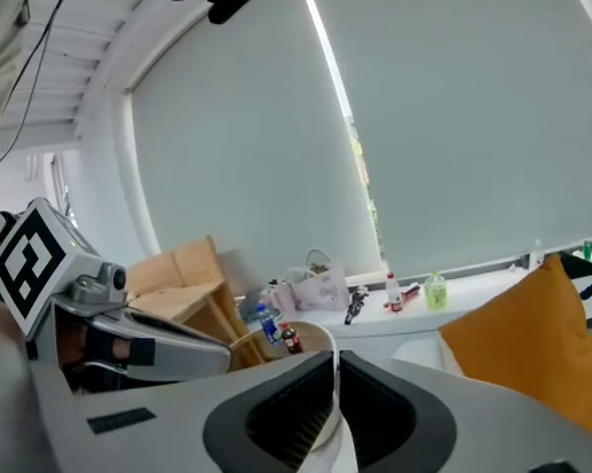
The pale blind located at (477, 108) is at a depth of 60.2 cm.
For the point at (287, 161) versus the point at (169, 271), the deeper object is the point at (169, 271).
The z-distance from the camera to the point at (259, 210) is 126.8 cm.
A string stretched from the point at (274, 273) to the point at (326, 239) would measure 43.9 cm.
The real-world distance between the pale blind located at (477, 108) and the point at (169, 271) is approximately 213.1 cm.
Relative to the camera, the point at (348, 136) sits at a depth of 95.0 cm.
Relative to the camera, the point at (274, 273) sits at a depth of 136.0 cm.
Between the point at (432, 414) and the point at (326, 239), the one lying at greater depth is the point at (326, 239).
